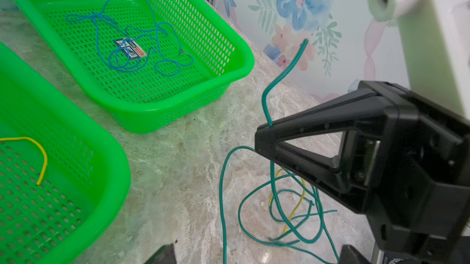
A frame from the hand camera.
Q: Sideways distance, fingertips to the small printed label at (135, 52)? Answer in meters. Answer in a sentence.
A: I need to move sideways to line up with the small printed label at (135, 52), and the move is 0.232 m left.
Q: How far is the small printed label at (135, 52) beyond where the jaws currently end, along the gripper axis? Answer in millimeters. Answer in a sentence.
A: Along the gripper's pointing direction, the small printed label at (135, 52) lies ahead of the fingertips by 355 mm.
